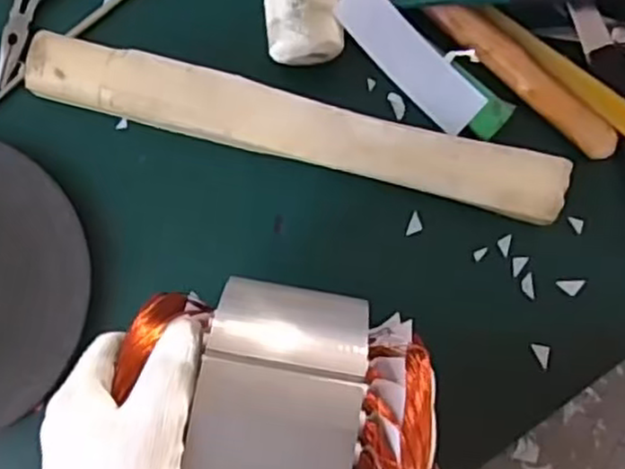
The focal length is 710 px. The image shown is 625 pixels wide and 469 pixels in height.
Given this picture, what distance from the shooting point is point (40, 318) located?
1.419 feet

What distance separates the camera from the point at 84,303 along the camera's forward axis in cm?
43.6

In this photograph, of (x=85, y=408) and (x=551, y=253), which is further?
(x=551, y=253)

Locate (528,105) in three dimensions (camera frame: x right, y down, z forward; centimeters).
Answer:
(13.4, -8.0, 45.0)

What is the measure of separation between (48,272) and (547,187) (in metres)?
0.31

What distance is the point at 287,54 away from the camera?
0.43 meters

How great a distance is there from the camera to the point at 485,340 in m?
0.46

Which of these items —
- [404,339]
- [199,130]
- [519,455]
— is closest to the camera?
[404,339]

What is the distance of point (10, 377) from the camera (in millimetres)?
430

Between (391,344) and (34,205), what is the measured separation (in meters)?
0.24

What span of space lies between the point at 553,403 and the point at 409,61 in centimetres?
22.9

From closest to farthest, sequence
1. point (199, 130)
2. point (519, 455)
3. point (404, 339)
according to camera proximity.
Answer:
1. point (404, 339)
2. point (199, 130)
3. point (519, 455)

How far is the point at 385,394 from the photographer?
1.074 ft

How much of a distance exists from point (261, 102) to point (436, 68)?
4.35 inches

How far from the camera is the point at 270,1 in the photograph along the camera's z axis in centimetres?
43.5

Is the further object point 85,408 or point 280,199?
point 280,199

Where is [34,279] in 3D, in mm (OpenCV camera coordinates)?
(-173, 28, 435)

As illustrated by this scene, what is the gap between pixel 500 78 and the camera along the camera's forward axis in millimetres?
452

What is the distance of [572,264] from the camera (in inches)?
17.95

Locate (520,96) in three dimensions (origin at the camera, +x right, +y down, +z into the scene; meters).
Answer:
(0.129, -0.086, 0.450)

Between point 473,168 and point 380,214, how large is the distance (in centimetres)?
6.5

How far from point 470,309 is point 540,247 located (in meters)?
0.06

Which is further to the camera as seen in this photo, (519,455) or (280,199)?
(519,455)
